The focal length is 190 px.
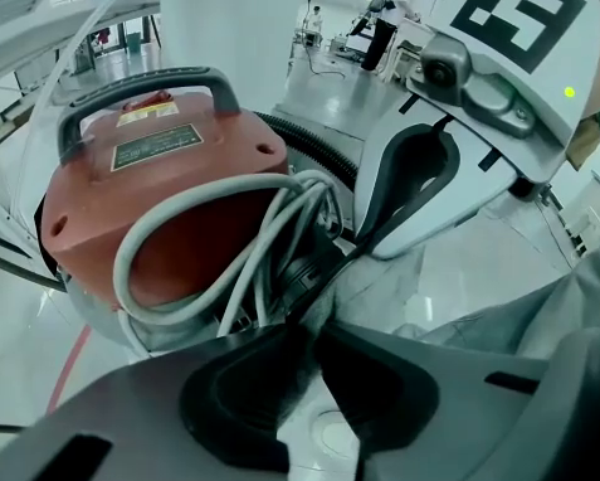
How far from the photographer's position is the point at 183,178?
0.084 meters

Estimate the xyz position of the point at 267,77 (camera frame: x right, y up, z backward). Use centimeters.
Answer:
(-8.1, 40.2, -37.5)

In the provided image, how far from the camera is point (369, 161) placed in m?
0.126

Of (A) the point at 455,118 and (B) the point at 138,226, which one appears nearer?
(B) the point at 138,226

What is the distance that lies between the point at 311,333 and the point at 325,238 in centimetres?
6.9

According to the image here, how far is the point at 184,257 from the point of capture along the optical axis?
0.091 meters

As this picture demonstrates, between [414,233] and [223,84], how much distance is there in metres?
0.174

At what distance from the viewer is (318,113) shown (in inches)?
20.81

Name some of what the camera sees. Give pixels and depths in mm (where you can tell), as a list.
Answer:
- white cord (208,256)
- vacuum (301,280): 123 mm

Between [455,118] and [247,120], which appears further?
[247,120]

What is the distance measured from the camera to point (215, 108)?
0.137 meters

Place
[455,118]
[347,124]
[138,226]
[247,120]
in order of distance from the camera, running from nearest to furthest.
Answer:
[138,226] < [455,118] < [247,120] < [347,124]

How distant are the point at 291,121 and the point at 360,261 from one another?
20.06 inches

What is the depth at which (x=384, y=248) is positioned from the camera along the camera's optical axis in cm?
11.9

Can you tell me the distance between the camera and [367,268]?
12.1 centimetres

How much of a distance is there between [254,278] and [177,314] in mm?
48

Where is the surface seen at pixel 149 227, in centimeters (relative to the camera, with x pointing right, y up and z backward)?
(-6.0, 0.5, -6.4)

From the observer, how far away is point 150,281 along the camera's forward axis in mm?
83
